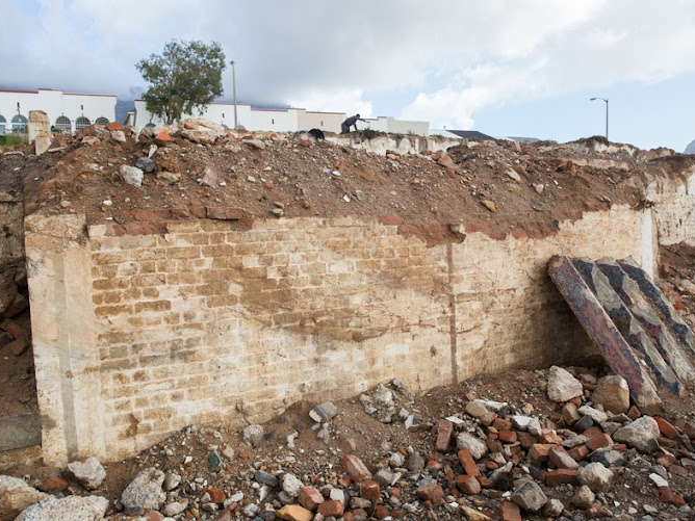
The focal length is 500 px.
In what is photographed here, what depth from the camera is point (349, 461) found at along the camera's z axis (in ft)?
16.8

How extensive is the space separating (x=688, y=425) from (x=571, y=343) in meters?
2.40

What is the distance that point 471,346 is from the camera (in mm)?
7000

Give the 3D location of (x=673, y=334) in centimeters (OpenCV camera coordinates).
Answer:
(498, 113, 754)

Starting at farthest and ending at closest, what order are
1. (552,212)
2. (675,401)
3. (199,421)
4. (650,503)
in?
(552,212) → (675,401) → (199,421) → (650,503)

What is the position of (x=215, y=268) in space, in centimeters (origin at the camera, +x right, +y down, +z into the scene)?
(-142, 9, 533)

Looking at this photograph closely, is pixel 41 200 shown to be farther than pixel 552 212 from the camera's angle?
No

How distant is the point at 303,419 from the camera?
18.6ft

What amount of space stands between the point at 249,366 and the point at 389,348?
6.05ft

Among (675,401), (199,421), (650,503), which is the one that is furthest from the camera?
(675,401)

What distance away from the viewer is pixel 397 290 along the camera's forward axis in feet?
21.1

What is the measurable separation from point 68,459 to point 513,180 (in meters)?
7.23

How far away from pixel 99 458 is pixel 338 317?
2.89m

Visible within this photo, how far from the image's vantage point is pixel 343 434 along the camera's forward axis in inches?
220

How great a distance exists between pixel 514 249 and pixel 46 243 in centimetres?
599

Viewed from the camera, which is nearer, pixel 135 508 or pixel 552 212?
pixel 135 508

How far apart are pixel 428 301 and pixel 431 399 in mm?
1294

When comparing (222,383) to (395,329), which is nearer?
(222,383)

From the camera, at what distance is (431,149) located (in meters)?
13.0

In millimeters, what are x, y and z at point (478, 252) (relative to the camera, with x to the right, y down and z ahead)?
(1858, -119, 7035)

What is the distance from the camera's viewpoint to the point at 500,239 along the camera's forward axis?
23.8ft

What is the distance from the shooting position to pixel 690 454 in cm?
522

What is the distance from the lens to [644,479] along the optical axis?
471 centimetres
